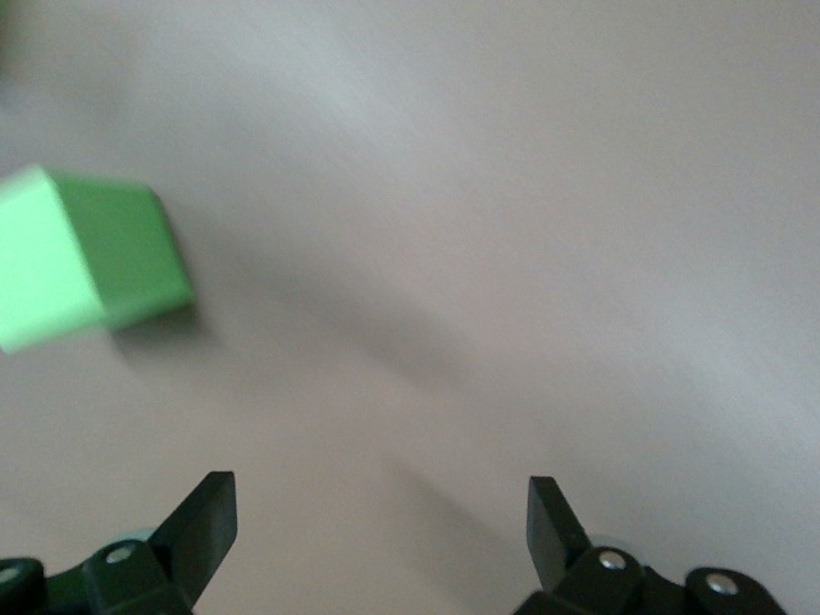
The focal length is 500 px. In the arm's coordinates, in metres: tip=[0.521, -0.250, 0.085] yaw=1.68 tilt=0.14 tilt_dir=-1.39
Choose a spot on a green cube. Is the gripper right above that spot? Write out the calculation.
Green cube: at (83, 256)
Spot straight below the gripper: (418, 418)
Gap right in the picture ≈ -0.126 m
Gap up in the picture ≈ 0.083 m
Picture right, in the arm's axes = (cos(yaw), sin(yaw)) = (cos(1.68), sin(1.68)) = (-0.109, 0.994)
Picture up, in the arm's axes = (-sin(yaw), cos(yaw)) = (-0.994, -0.109)
Move = gap right × picture right + gap up × picture up = -0.126 × (-0.109, 0.994) + 0.083 × (-0.994, -0.109) = (-0.069, -0.134) m
New position = tip + move = (0.521, -0.250) + (-0.069, -0.134) = (0.452, -0.384) m
Distance to move = √((-0.069)² + (-0.134)²) = 0.151 m
Lined up (within 0.02 m)? 0.151 ≥ 0.02, so no
